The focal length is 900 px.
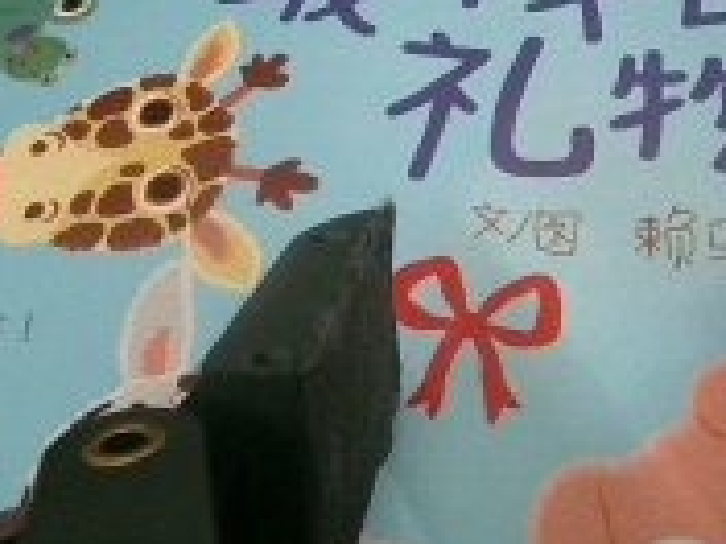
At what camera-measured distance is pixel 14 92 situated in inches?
6.07

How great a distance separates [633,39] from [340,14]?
0.048 metres

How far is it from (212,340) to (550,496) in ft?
0.159

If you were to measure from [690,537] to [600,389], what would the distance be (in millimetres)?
20

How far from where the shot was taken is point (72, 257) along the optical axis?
0.135 metres

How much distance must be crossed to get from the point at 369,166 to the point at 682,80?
4.8cm

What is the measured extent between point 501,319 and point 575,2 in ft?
0.189

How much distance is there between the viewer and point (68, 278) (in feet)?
0.436

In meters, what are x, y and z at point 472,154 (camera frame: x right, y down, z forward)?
(0.016, -0.017, 0.128)

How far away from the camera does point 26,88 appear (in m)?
0.154

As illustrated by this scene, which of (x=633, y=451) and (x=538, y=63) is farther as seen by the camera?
(x=538, y=63)

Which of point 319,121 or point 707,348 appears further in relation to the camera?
point 319,121

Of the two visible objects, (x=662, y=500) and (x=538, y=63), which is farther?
(x=538, y=63)

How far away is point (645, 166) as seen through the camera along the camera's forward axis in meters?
0.121

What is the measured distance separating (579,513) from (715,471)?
1.6 centimetres

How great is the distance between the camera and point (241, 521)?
0.219 feet

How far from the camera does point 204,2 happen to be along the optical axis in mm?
156

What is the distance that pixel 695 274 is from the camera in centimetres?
11.1

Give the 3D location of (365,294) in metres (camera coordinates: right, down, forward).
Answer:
(0.001, 0.002, 0.080)

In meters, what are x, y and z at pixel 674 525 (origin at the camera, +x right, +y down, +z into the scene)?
(0.035, 0.028, 0.097)

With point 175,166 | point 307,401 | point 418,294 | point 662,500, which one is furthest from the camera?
point 175,166

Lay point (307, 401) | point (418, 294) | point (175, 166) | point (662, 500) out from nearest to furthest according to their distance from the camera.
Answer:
point (307, 401), point (662, 500), point (418, 294), point (175, 166)

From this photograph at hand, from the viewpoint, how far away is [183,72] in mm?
149
